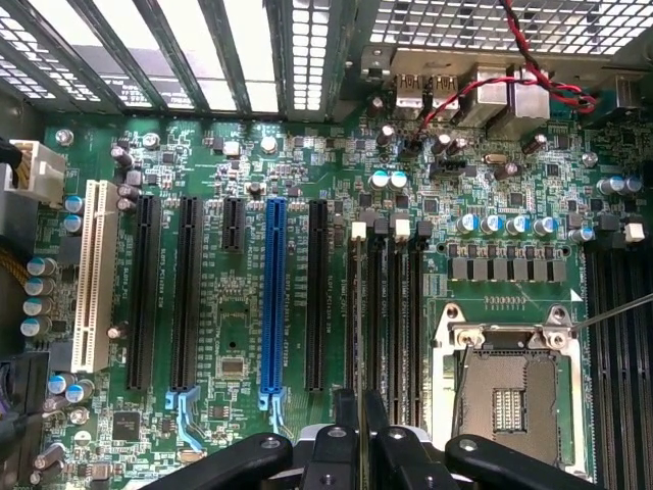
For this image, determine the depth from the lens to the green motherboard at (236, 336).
193 millimeters.

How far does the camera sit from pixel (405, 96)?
195 millimeters.

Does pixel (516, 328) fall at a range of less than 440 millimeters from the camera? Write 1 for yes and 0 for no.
1

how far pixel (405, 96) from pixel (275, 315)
123 millimeters.

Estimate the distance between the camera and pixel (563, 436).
197 millimeters.

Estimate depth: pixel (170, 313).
192 millimeters.

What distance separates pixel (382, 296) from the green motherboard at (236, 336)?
73 millimeters.

